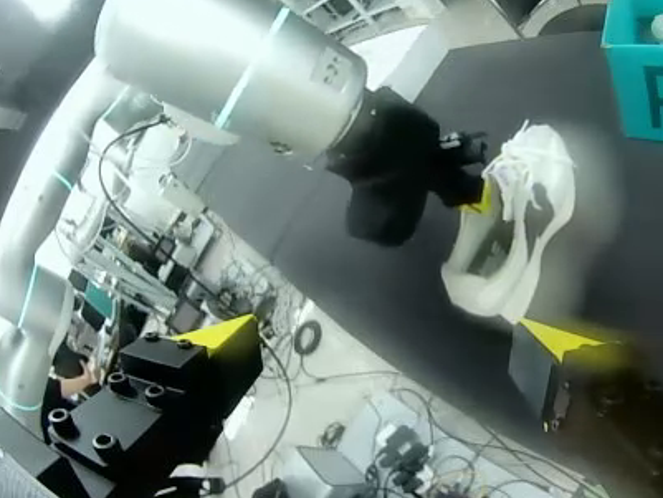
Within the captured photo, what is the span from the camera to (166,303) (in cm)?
222.1

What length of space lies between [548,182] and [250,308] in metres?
2.138

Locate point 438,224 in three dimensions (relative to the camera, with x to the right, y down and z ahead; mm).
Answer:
(169, -38, 532)

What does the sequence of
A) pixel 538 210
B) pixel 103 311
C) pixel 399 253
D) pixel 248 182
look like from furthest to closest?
1. pixel 103 311
2. pixel 248 182
3. pixel 399 253
4. pixel 538 210

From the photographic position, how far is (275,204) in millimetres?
1001

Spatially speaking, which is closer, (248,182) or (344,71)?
(344,71)

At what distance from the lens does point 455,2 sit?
261.5cm

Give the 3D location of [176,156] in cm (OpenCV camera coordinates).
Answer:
(-205.8, -111.2, 411.6)

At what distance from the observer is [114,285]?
204.7 centimetres

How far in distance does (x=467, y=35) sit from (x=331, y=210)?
7.760ft

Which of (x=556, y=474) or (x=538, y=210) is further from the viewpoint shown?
(x=556, y=474)

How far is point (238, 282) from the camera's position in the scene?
2.577 m

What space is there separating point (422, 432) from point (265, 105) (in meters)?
1.135

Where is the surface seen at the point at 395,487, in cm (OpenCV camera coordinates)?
(16.9, 79.7, 94.7)

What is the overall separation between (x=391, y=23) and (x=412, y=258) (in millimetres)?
3874

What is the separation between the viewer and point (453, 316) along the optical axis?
438 mm

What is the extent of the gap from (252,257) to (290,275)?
196.0 cm

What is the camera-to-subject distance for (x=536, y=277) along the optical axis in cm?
35.7

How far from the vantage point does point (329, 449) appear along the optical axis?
1.198 m

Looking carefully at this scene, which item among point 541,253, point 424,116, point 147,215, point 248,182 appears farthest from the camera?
point 147,215

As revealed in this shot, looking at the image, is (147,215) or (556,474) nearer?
(556,474)

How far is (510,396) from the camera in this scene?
336 mm
